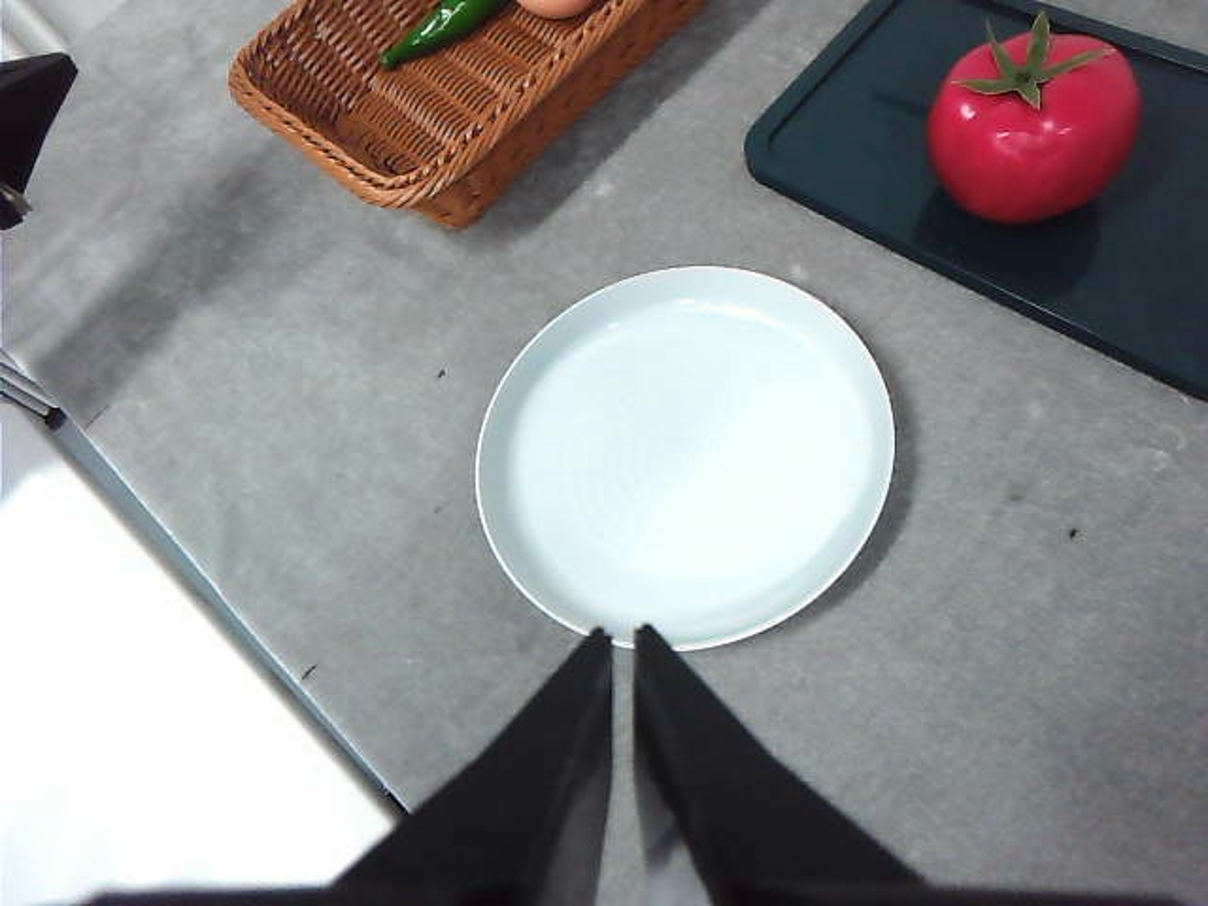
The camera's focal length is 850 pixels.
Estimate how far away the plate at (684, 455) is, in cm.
38.6
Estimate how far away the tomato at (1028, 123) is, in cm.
34.8
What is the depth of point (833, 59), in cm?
46.3
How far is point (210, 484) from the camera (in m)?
0.452
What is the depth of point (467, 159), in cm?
42.4
